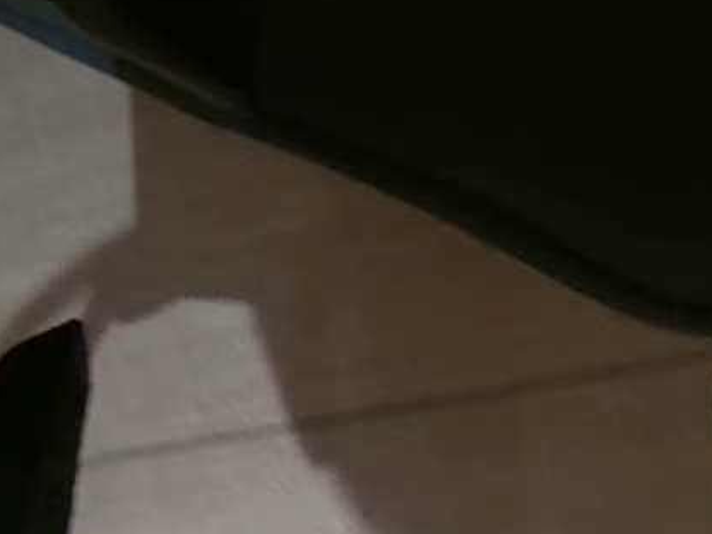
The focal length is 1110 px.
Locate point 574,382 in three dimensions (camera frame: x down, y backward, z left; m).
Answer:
(0.024, -0.227, -0.044)

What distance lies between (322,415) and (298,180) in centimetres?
5.1

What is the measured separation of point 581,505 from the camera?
23.4 centimetres

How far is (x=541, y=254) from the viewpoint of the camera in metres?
0.220

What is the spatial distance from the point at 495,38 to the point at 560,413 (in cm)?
7.7

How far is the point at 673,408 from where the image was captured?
22.6cm

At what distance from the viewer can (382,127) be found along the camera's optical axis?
21.6 centimetres

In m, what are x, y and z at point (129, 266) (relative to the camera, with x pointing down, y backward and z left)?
(0.000, -0.232, 0.048)

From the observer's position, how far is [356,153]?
0.715 feet

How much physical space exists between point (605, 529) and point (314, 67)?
114 mm

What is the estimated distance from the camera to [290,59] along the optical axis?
0.214m

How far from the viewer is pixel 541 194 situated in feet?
0.710

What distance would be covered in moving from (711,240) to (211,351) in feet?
0.340

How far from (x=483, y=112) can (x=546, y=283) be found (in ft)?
0.119

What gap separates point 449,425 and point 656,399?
0.140 feet

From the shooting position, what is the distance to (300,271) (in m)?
0.228

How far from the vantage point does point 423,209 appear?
22.0 cm

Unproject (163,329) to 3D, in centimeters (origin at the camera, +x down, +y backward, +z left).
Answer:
(1.4, -23.4, 4.2)
